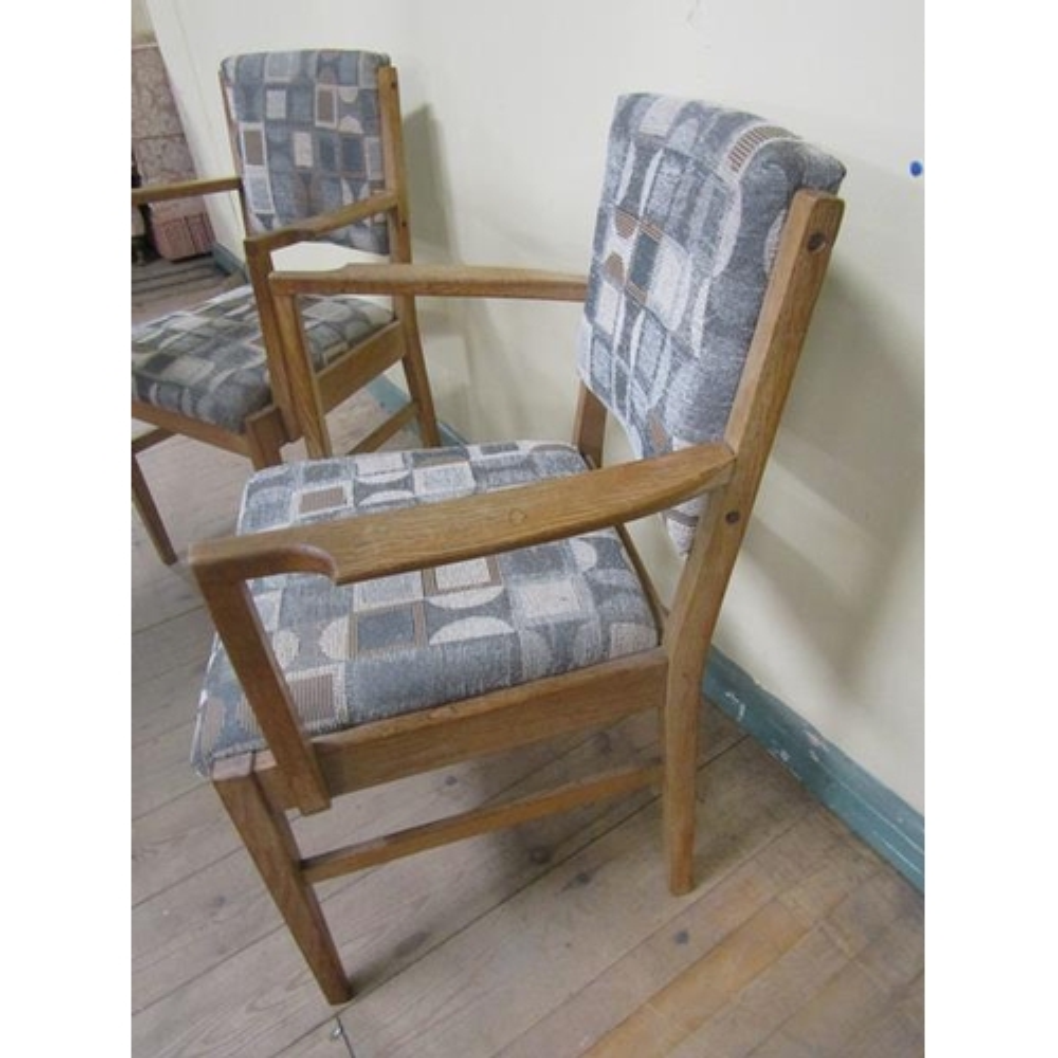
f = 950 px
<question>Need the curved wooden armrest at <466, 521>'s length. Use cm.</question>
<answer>42.4</answer>
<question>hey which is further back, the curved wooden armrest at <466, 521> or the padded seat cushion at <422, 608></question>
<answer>padded seat cushion</answer>
